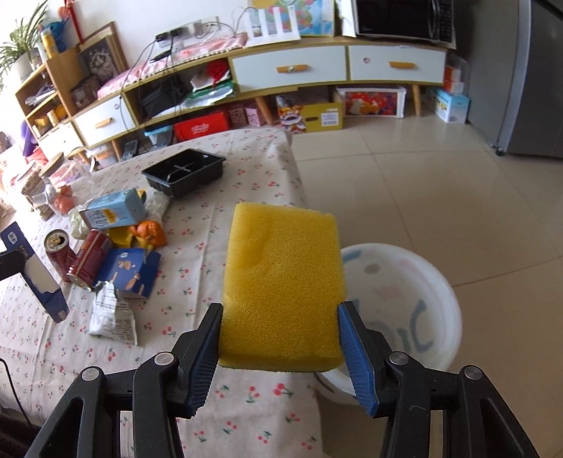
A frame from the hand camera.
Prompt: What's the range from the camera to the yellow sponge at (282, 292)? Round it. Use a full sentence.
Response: From the lens, the yellow sponge at (282, 292) is about 11 centimetres away.

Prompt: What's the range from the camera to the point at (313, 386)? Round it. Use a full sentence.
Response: From the lens, the point at (313, 386) is about 20 centimetres away.

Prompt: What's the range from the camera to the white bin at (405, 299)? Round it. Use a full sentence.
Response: From the lens, the white bin at (405, 299) is about 28 centimetres away.

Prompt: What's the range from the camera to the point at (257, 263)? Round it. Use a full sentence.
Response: From the lens, the point at (257, 263) is about 12 centimetres away.

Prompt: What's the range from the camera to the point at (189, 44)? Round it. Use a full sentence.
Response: From the lens, the point at (189, 44) is about 90 centimetres away.

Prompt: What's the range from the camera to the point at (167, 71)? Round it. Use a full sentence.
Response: From the lens, the point at (167, 71) is about 84 centimetres away.

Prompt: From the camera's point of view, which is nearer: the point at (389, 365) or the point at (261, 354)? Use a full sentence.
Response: Out of the point at (389, 365) and the point at (261, 354), closest to the camera is the point at (389, 365).

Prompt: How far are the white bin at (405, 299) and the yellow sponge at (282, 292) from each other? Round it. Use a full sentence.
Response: The estimated distance from the yellow sponge at (282, 292) to the white bin at (405, 299) is 24 centimetres.

